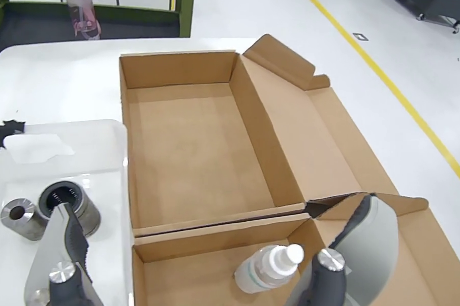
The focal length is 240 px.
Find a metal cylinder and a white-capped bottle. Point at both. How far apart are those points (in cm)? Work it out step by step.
Metal cylinder: at (20, 215), depth ≈ 29.2 cm
White-capped bottle: at (269, 267), depth ≈ 21.7 cm
Difference in the image plane ≈ 28.7 cm
Depth difference = 29.2 − 21.7 = 7.5 cm
Distance = √(difference in the image plane² + depth difference²) = √(28.7² + 7.5²) = 29.7 cm
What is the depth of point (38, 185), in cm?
35.4
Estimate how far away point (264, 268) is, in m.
0.22
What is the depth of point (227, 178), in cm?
38.7
